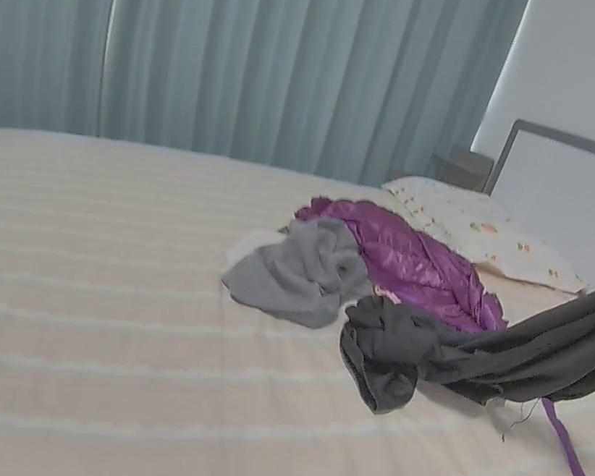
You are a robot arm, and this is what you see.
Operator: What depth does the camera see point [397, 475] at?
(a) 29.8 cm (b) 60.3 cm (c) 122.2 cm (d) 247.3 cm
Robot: a
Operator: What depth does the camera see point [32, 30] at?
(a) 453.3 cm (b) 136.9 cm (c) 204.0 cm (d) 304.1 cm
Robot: b
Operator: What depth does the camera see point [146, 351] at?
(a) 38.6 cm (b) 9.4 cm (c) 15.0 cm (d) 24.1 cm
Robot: a
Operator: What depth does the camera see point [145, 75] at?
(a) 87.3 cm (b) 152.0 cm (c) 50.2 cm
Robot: b
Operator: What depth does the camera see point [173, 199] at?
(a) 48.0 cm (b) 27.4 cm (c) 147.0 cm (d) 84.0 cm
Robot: d
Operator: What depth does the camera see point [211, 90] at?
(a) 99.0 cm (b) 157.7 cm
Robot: b
